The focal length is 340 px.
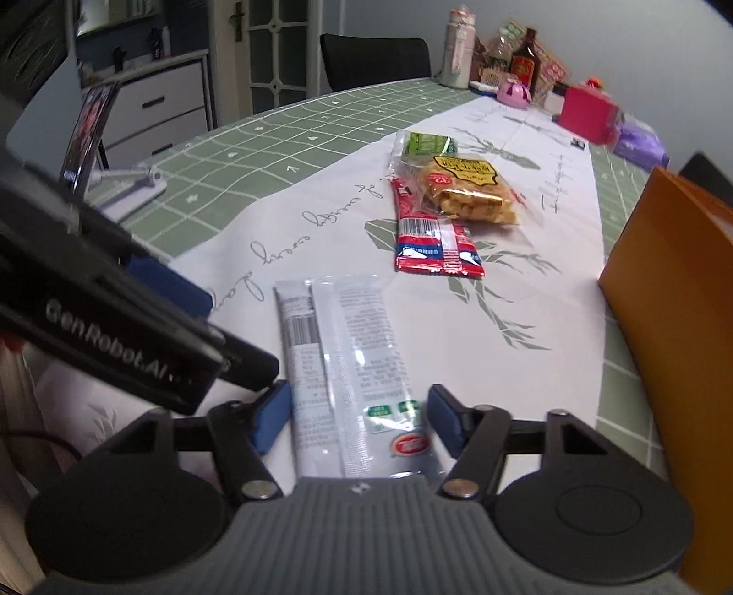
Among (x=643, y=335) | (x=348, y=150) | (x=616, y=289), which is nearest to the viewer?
(x=643, y=335)

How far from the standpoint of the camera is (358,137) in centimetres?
41.2

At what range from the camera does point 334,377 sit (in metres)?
0.165

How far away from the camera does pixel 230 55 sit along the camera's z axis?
1.431m

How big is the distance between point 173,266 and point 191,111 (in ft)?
6.198

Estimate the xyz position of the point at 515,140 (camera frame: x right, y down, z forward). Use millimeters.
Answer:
(255, -284, 483)

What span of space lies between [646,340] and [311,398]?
0.223m

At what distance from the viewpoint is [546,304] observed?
8.68 inches

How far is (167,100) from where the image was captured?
1363 mm

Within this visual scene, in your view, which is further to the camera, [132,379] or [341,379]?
[341,379]

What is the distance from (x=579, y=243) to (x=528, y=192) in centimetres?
9.5

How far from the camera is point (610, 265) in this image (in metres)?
0.225

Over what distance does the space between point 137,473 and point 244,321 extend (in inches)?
5.66

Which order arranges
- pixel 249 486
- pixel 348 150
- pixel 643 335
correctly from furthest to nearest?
pixel 348 150 → pixel 643 335 → pixel 249 486

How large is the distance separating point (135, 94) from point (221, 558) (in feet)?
6.468

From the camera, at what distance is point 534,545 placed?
3.9cm

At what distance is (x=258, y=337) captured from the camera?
0.607 feet

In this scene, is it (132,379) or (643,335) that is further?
(643,335)

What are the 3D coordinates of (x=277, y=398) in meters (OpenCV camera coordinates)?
(-0.033, 0.035, 0.127)

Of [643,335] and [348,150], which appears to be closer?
[643,335]

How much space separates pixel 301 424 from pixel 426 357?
7.8 centimetres

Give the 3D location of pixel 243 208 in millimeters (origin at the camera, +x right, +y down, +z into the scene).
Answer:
(-103, -88, 277)

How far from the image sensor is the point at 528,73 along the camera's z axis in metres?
0.780
